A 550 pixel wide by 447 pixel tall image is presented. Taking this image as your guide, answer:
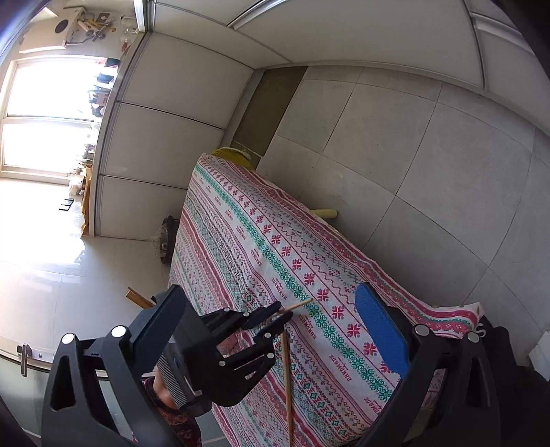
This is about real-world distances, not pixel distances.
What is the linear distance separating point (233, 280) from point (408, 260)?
39.7 centimetres

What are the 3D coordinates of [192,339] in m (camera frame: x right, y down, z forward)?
(-0.070, 0.100, 0.162)

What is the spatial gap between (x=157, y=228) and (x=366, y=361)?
1315 mm

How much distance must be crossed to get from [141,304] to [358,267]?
1.187 ft

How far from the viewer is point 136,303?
30.3 cm

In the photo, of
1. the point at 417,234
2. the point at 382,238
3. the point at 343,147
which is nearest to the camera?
the point at 417,234

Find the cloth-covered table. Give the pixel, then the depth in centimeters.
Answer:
[241,213], 39.9 centimeters

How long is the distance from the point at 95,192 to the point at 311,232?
117.0 centimetres

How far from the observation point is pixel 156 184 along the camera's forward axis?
1.052 m

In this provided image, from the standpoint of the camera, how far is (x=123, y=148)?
842mm

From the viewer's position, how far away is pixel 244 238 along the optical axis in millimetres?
377

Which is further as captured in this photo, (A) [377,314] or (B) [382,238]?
(B) [382,238]

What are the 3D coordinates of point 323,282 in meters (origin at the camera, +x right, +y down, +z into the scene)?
(0.061, 0.064, 0.237)

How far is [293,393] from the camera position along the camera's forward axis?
24.1 cm

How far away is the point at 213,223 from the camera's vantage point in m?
0.496

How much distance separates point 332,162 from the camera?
0.620 meters

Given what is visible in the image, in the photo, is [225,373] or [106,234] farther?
[106,234]

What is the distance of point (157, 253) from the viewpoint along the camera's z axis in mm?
1160
